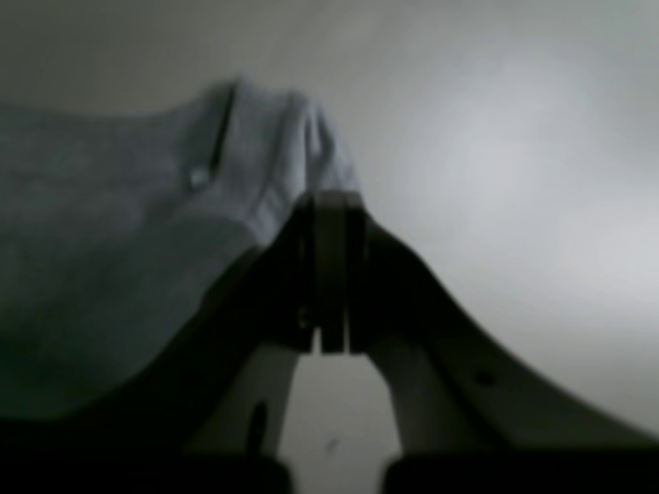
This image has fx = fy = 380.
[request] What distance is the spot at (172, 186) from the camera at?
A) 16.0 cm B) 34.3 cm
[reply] A
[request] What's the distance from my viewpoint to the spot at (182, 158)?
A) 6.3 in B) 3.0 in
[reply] A
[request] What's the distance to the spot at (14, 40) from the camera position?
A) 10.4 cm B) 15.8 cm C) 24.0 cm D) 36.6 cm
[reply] B
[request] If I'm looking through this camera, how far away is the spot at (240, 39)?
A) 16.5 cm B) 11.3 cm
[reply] A
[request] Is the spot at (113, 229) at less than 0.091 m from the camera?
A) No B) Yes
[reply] A
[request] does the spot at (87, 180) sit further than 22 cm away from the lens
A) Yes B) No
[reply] B
